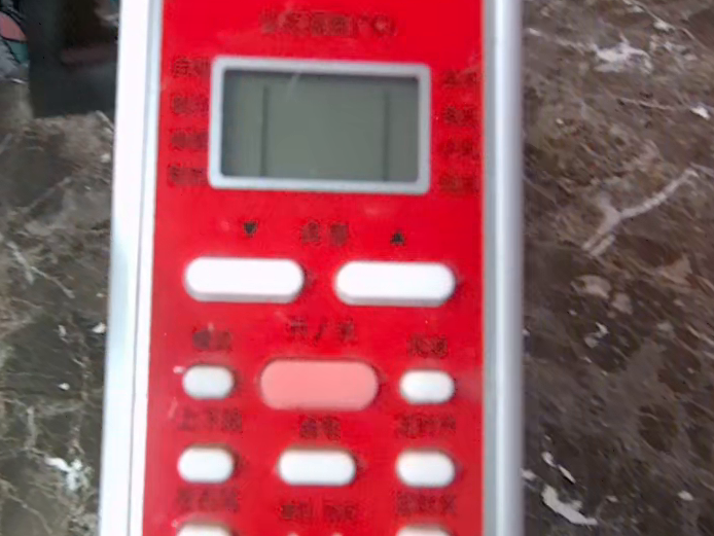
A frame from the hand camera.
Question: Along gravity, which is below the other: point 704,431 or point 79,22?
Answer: point 704,431

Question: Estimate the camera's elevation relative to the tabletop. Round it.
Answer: about 11 in

